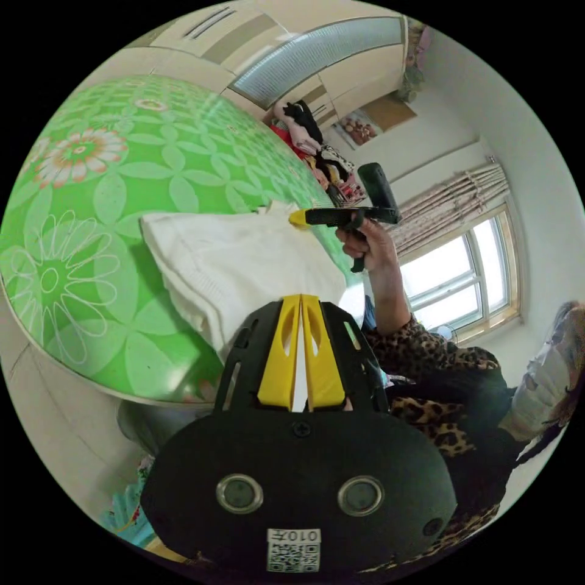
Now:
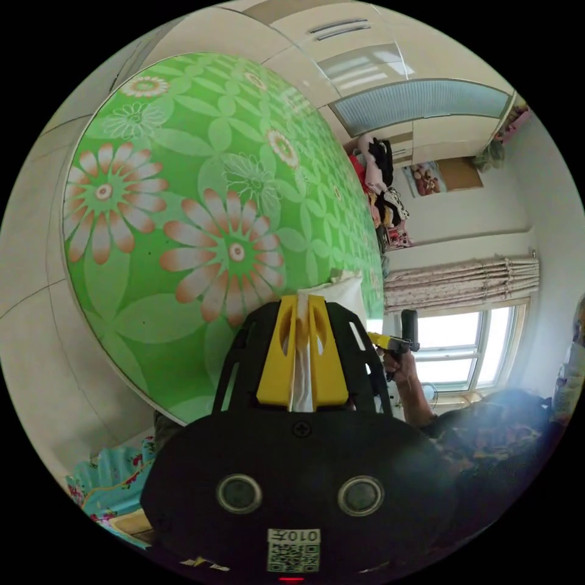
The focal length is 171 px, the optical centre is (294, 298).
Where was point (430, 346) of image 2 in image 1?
[428, 288]
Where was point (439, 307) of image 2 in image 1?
[419, 244]
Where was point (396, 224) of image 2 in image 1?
[345, 179]
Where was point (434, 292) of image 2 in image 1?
[408, 231]
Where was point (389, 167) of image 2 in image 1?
[311, 122]
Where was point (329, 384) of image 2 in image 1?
moved
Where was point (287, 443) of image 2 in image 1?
on the gripper
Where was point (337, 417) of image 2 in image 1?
on the gripper
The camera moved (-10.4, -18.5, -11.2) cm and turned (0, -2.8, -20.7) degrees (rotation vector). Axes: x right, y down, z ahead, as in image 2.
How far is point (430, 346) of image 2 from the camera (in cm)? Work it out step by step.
In image 1: (428, 288)
Lens distortion: too large to triangulate
Estimated depth ≈ 230.8 cm
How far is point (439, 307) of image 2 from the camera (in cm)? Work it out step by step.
In image 1: (419, 244)
Lens distortion: too large to triangulate
Estimated depth ≈ 175.2 cm
